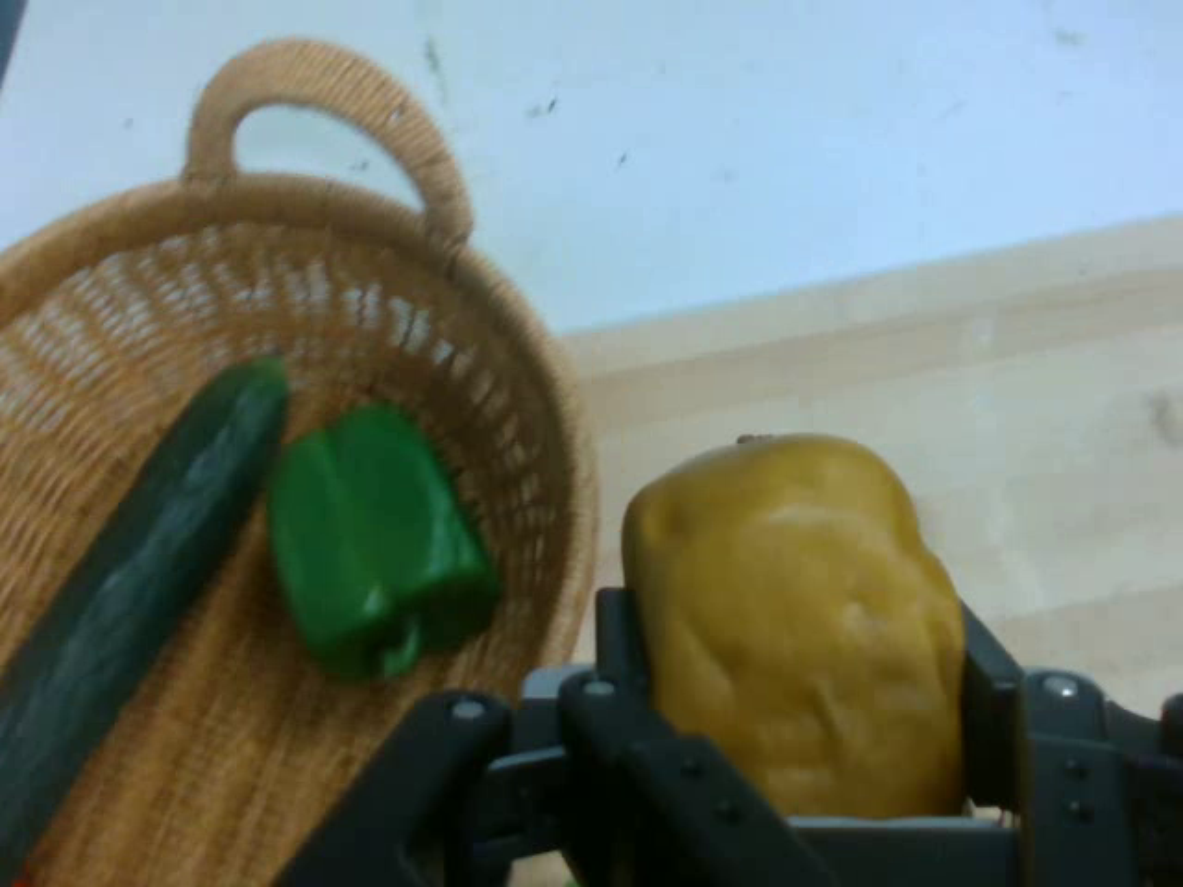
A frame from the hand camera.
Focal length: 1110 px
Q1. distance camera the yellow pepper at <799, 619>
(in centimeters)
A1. 14.7 centimeters

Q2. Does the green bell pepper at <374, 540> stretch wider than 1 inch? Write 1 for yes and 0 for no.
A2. 1

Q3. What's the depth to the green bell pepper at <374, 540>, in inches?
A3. 13.8 inches

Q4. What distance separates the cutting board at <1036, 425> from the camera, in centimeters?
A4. 41.9 centimeters

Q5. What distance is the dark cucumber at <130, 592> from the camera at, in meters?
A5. 0.365 meters

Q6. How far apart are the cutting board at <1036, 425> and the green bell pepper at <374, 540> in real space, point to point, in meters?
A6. 0.246 meters

